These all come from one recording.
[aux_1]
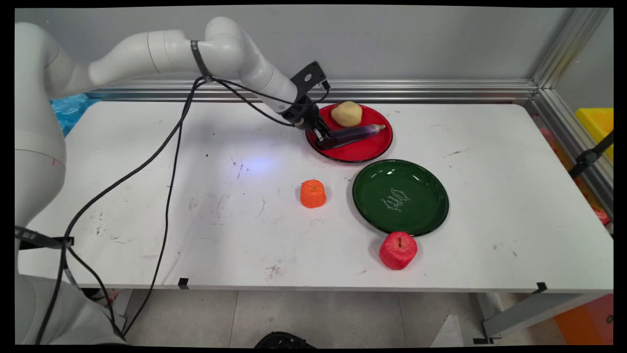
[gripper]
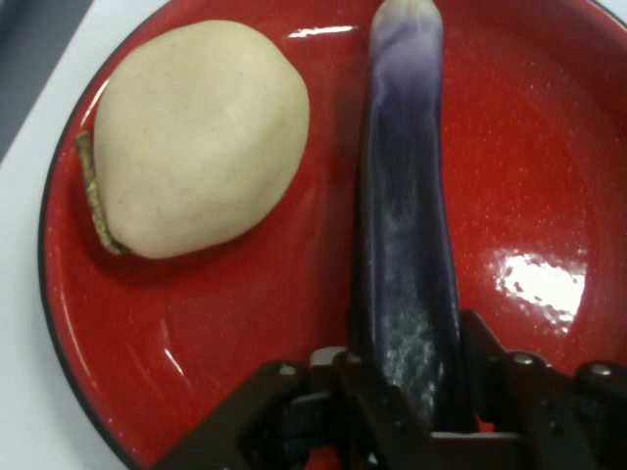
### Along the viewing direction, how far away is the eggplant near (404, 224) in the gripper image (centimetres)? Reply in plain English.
Roughly 18.6 centimetres from the viewpoint.

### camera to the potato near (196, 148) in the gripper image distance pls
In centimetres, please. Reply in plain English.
I'd estimate 19.1 centimetres.

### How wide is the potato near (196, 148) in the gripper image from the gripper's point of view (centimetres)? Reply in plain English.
About 8.3 centimetres.

